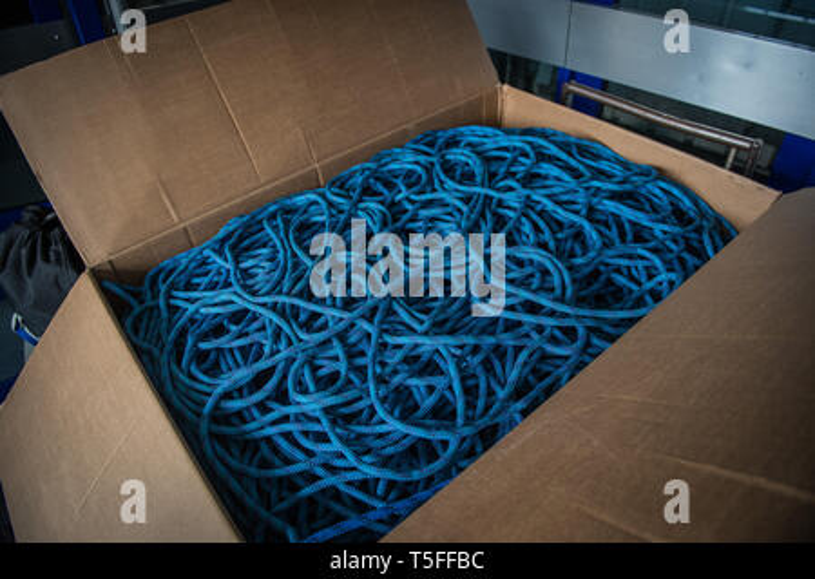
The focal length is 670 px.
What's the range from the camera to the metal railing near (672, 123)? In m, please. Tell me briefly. In this image, the depth of the metal railing near (672, 123) is roughly 1.31 metres.
